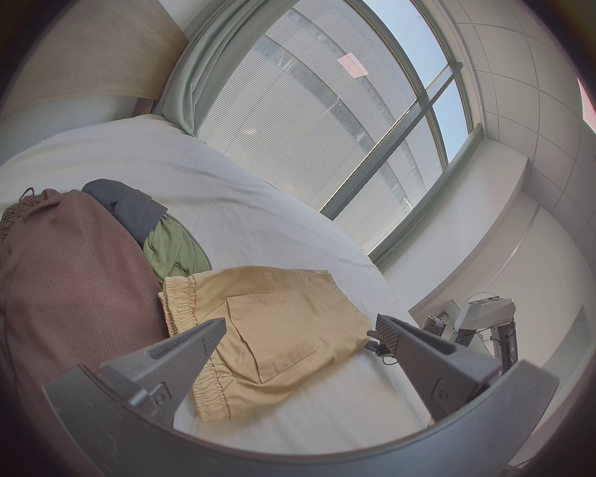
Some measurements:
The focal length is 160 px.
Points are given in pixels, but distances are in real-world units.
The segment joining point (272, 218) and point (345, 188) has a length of 109 cm.
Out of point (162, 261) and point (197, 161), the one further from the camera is point (197, 161).
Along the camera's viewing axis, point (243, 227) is 42 cm out.
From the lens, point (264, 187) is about 87 cm away.
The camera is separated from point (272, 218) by 61 cm.
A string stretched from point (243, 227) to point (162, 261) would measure 26 cm.
